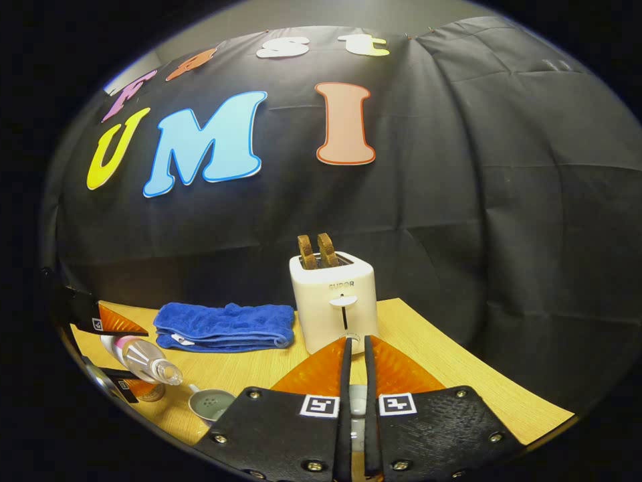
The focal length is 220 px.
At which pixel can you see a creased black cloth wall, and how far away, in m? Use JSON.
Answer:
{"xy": [495, 201], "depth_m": 0.334}

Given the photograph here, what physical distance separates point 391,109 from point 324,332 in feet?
2.120

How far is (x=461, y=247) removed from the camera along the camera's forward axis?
0.415m

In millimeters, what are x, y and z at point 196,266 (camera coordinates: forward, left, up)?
(449, 301, -66)

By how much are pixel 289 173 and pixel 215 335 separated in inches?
16.12

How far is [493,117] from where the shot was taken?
0.297 meters

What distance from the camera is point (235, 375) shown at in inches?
9.59

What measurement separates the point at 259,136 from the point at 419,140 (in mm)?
411

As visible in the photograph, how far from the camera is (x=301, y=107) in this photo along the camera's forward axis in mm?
452

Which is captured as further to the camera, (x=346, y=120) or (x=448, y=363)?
(x=346, y=120)

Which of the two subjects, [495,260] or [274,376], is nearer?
[274,376]

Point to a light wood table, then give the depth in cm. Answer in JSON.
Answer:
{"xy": [461, 375], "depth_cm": 17.6}

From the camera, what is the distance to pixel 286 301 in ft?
1.618

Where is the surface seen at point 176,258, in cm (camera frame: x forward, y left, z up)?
(43.8, 35.5, -4.3)

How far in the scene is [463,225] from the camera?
0.409 m

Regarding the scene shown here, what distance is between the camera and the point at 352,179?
1.617 ft

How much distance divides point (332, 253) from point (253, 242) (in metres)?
0.205

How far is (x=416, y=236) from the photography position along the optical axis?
49.5 centimetres
